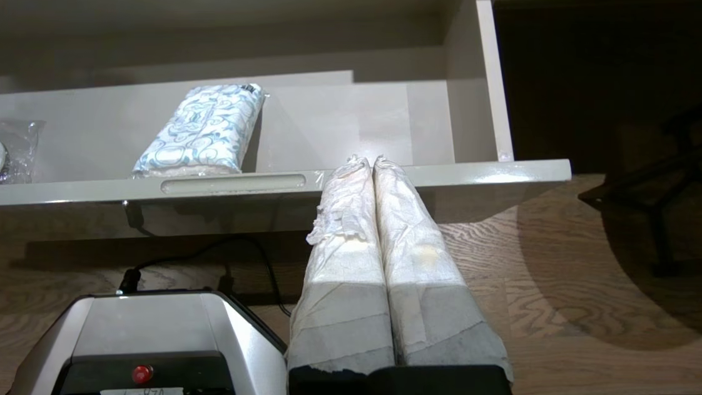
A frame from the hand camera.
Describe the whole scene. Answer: A gripper with two fingers wrapped in white material reaches over the front edge of a pale drawer. Inside the drawer are a soft pack with a blue and white pattern and, at the left edge, something in clear plastic. Below is a wooden floor, with a silver and black device with a red button at the lower left.
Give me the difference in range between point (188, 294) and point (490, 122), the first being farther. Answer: It's 24.1 cm farther away.
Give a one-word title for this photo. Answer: Drawer
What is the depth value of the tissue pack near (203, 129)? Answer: Roughly 44.0 cm from the viewpoint.
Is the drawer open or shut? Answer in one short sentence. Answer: The drawer is open.
